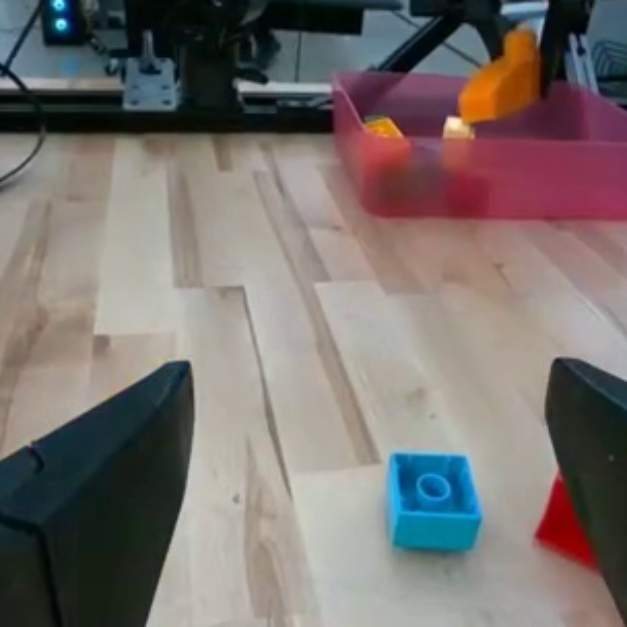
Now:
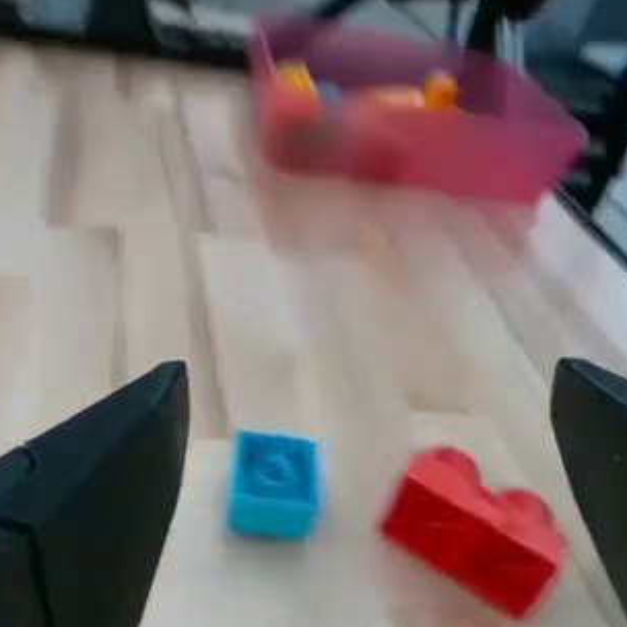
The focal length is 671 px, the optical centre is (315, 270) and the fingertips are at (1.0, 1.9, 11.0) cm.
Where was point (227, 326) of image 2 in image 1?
[356, 361]
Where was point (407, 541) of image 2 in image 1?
[564, 547]
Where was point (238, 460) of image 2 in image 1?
[395, 481]
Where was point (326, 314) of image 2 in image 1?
[448, 342]
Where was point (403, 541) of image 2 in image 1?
[561, 548]
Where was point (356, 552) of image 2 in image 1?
[517, 560]
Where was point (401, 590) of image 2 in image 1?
[567, 595]
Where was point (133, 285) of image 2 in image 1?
[264, 333]
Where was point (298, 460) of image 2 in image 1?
[452, 477]
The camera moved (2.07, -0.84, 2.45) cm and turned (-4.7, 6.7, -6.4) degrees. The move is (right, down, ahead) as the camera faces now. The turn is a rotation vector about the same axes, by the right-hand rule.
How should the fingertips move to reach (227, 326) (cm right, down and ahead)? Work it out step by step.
Match in image 1: (356, 361)
Lens distortion: small
With the camera's turn undone = (356, 361) rotated by (4.7, -6.7, 6.4) degrees = (270, 305)
Parallax in x = 270 - 227 = 43 px
Pixels from centre = 270 - 315 = -45 px
Depth = (focal length * move right - pixels from centre * move ahead) / parallax = (671 * 2.07 - (-45) * 2.45) / 43 = (1388.97 - (-110.25)) / 43 = 1499.22 / 43 = 34.9 cm
Right of the camera = (x - centre x) * depth / focal length = (227 - 315) * 34.9 / 671 = -4.6 cm
Down from the camera = (y - centre y) * depth / focal length = (326 - 270) * 34.9 / 671 = 2.9 cm
From the fingertips = (right, down, depth) - fingertips = (-4.6, 2.9, 34.9) - (1.0, 1.9, 11.0) = (-5.6, 1.0, 23.9) cm
Would closing now pinch that exact spot? no
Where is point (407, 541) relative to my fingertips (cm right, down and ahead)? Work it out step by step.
Match in image 1: (564, 547)
Lens distortion: small
With the camera's turn undone = (564, 547) rotated by (4.7, -6.7, 6.4) degrees = (445, 497)
Parallax in y = 497 - 541 = -44 px
Pixels from centre = 497 - 270 = 227 px
Depth = (focal length * move down - pixels from centre * move ahead) / parallax = (671 * (-0.84) - 227 * 2.45) / (-44) = (-563.64 - 556.15) / (-44) = -1119.79 / (-44) = 25.4 cm
Right of the camera = (x - centre x) * depth / focal length = (407 - 315) * 25.4 / 671 = 3.5 cm
Down from the camera = (y - centre y) * depth / focal length = (541 - 270) * 25.4 / 671 = 10.3 cm
From the fingertips = (right, down, depth) - fingertips = (3.5, 10.3, 25.4) - (1.0, 1.9, 11.0) = (2.5, 8.4, 14.4) cm
Would closing now pinch that exact spot? no
